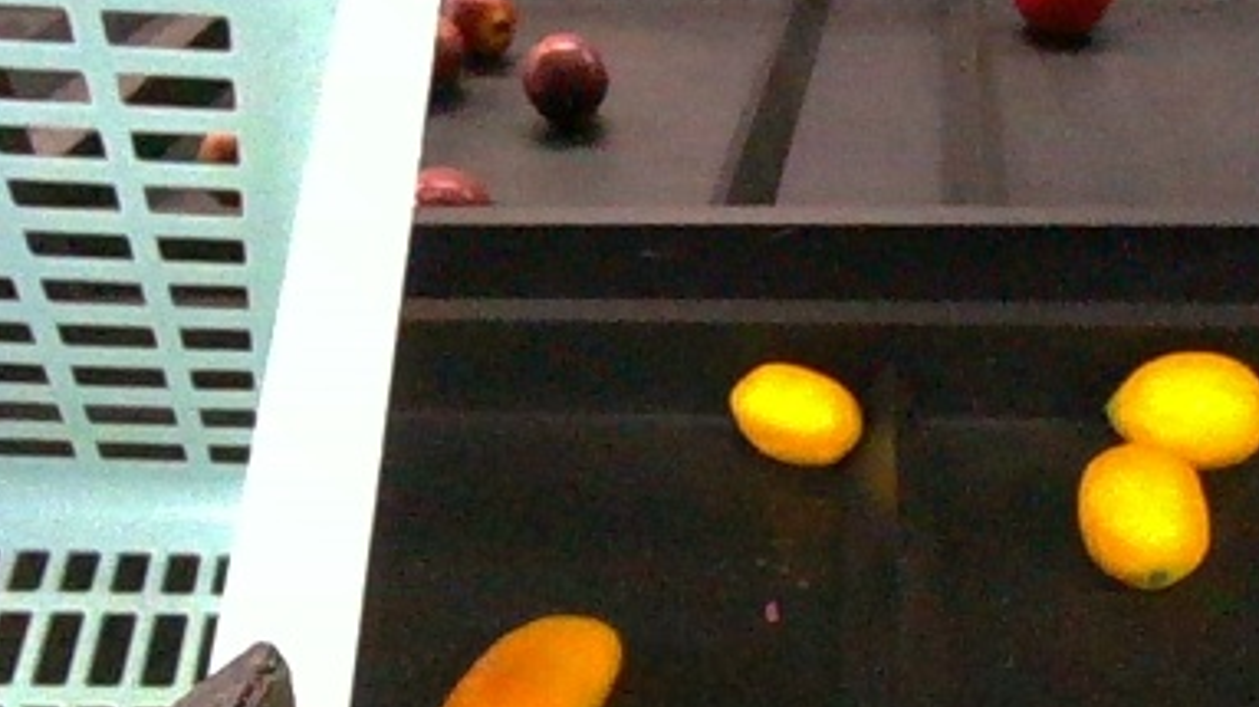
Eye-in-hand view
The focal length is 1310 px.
**In the camera image, which way should you not move to go from the little yellow fruit at column 793, row 409 toward the lemon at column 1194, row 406, right or left?
A. right B. left**
B

**Suppose the frame gets spun around a half turn. Would the little yellow fruit at column 793, row 409 then be to the left or right of the lemon?
A. left B. right**
B

**Should the camera pan left to bring the basket at column 47, row 120 to the centre of the shot?
A. yes B. no**
A

